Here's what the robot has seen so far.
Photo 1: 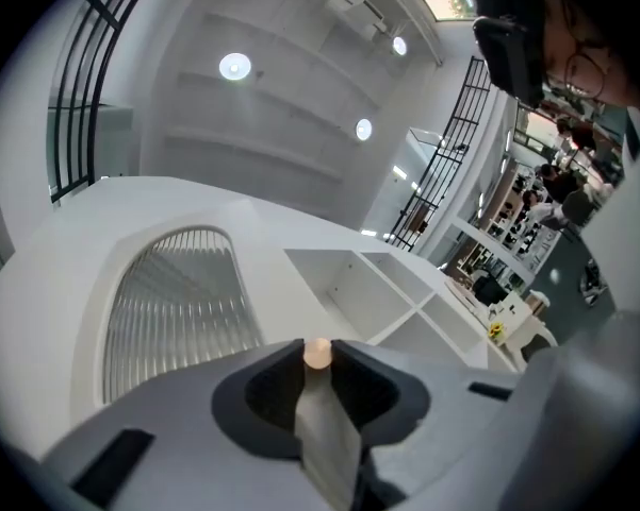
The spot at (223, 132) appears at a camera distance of 2.75 m.
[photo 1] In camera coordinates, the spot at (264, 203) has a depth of 1.52 m.
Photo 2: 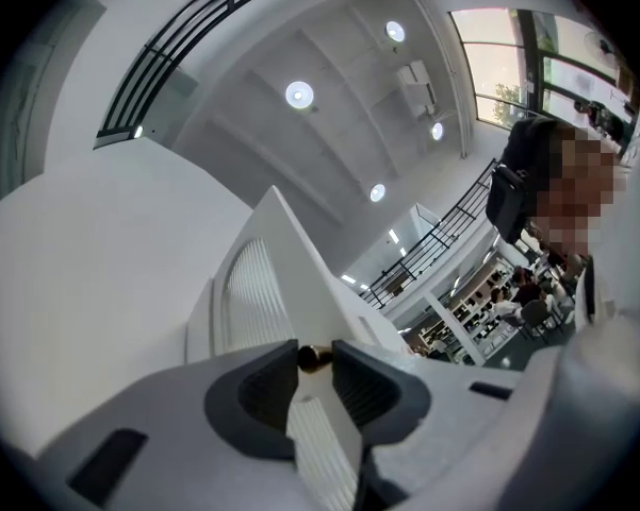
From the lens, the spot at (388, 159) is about 4.61 m away.
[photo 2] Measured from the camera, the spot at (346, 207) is 5.37 m away.
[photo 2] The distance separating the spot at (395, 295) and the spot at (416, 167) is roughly 4.63 m.
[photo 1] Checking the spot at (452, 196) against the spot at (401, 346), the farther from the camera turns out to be the spot at (452, 196).
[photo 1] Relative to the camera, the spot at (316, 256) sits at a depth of 0.52 m.
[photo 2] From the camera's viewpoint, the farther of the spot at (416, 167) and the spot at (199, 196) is the spot at (416, 167).
